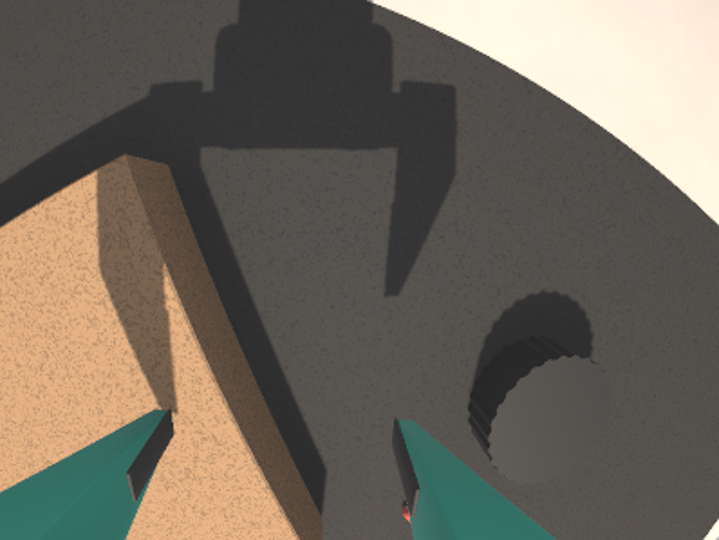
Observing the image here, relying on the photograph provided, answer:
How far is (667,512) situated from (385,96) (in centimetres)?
30.7

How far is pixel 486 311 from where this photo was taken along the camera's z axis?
16.6cm

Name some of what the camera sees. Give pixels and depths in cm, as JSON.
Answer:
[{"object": "box", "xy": [87, 363], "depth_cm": 11.3}]

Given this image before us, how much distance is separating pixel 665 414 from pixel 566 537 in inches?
3.51

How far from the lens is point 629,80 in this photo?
0.518 feet

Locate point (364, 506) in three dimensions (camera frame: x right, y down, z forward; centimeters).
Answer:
(0.4, 10.8, 17.5)

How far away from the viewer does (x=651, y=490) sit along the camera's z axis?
0.647 feet

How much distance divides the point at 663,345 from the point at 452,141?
0.152m

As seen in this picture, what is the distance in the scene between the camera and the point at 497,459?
0.149 metres

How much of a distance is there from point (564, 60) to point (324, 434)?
188mm

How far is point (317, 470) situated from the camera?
0.557 ft

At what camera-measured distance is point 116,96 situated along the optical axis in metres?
0.138

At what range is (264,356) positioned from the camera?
0.160 meters

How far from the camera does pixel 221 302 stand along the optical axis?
0.153 metres

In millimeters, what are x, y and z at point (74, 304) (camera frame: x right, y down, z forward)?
(-87, 10, 110)
